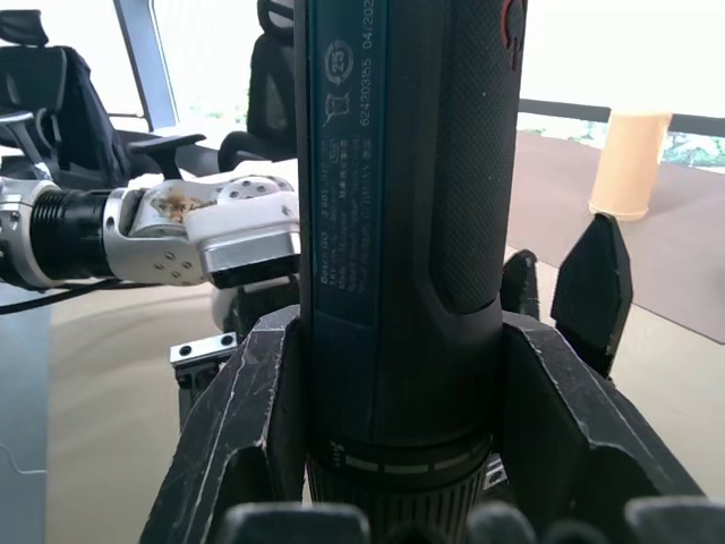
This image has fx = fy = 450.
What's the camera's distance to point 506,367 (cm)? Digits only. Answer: 8.0
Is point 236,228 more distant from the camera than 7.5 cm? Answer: yes
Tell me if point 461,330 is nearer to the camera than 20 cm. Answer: yes
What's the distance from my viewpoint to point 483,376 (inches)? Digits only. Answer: 3.0
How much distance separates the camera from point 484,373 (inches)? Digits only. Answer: 3.0
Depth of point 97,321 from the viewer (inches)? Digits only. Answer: 13.8
